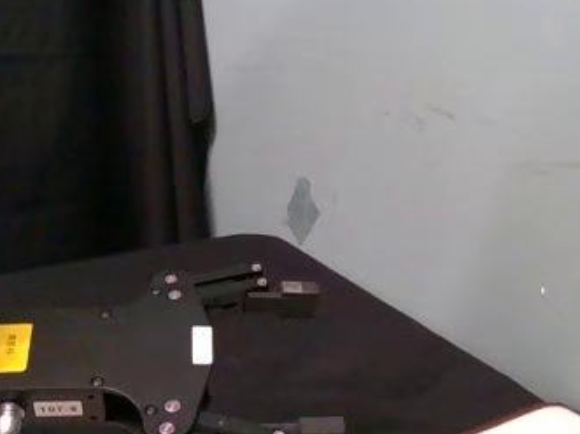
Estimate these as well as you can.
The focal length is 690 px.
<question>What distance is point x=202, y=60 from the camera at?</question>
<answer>36.5 in.</answer>
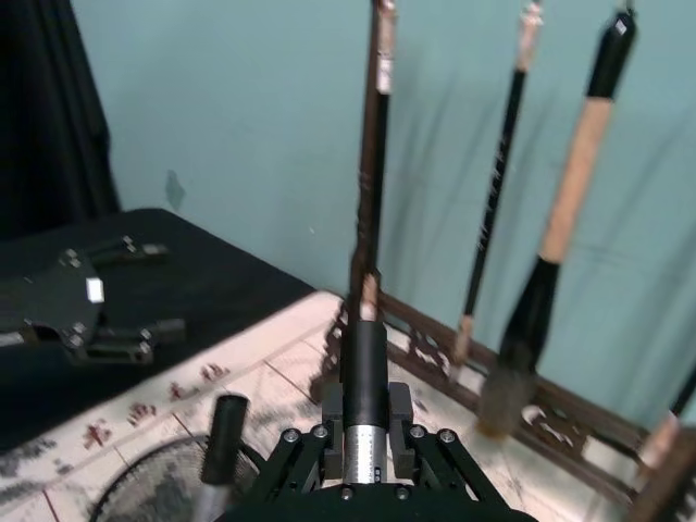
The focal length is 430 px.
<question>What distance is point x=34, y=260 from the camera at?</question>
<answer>23.6 in.</answer>
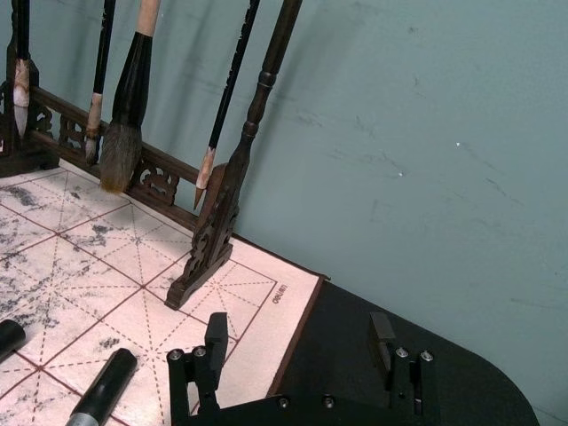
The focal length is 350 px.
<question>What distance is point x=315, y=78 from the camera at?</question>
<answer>14.6 in.</answer>
